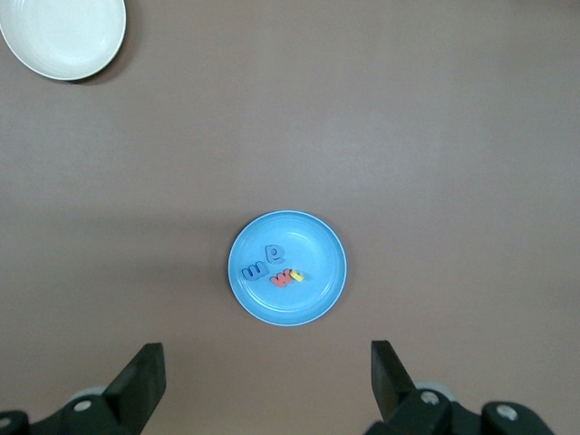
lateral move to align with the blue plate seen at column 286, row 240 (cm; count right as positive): 0.6
